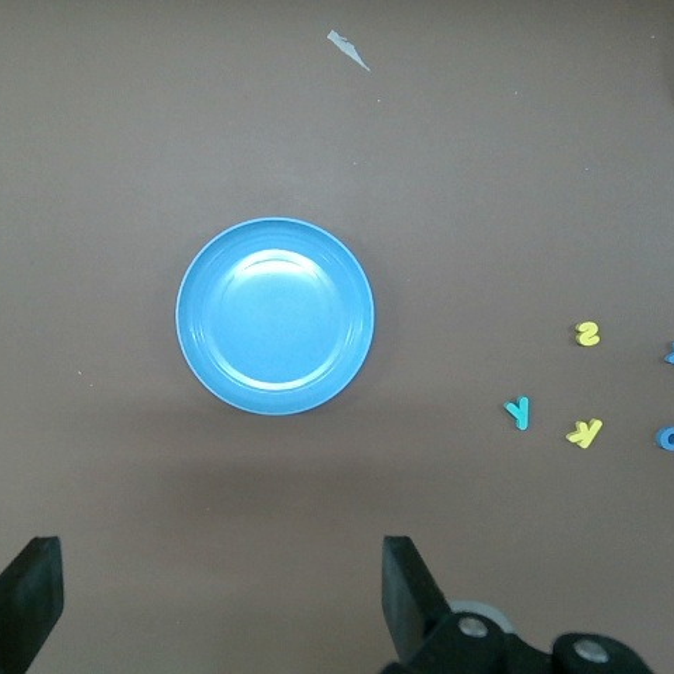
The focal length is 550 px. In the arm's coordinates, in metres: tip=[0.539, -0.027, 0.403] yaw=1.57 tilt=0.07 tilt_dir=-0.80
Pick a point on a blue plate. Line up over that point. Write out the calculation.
Blue plate: pixel (274, 302)
Where the gripper would land: (268, 349)
Gap right in the image ≈ 0.007 m
Gap up in the image ≈ 0.049 m
Image right, in the arm's axes = (cos(yaw), sin(yaw)) = (cos(1.57), sin(1.57)) = (0.001, 1.000)
Image up, in the arm's axes = (-sin(yaw), cos(yaw)) = (-1.000, 0.001)
Move = gap right × image right + gap up × image up = 0.007 × (0.001, 1.000) + 0.049 × (-1.000, 0.001) = (-0.049, 0.007) m
New position = tip + move = (0.539, -0.027) + (-0.049, 0.007) = (0.490, -0.020) m
Distance to move = √((-0.049)² + 0.007²) = 0.049 m
Lined up before moving (within 0.02 m)? 0.049 ≥ 0.02, so no
